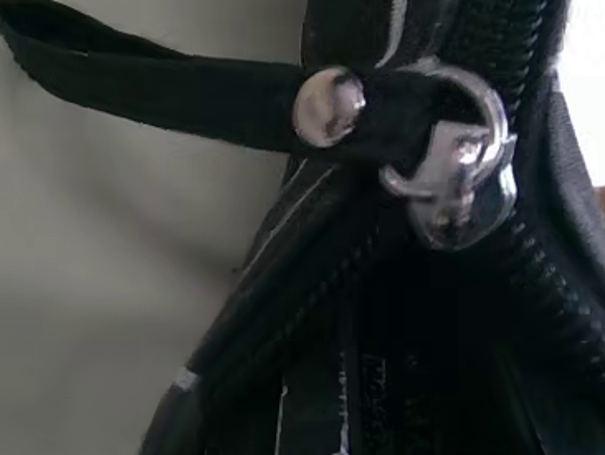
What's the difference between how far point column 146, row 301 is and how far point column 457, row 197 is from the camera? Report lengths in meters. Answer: 0.052 m
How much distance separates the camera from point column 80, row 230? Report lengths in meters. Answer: 0.106 m
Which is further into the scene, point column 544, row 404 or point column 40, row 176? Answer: Point column 40, row 176
